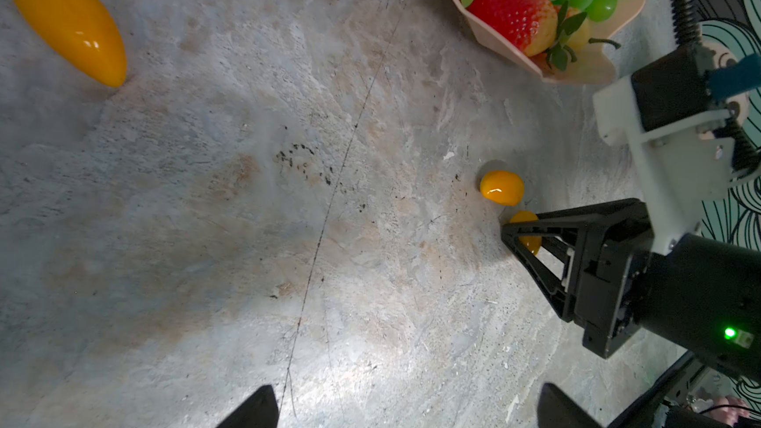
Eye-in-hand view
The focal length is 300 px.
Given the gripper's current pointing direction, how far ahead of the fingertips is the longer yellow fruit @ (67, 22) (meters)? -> 0.064 m.
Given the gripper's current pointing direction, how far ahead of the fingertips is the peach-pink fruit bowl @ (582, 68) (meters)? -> 0.175 m.
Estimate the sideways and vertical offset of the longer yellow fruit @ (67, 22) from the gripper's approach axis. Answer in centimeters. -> Left 12.3 cm, up 10.2 cm.
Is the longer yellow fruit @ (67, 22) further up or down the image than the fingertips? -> Up.
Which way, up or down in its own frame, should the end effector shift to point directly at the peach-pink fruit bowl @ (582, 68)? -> Up.
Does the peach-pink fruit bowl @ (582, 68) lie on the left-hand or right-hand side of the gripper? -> Right.
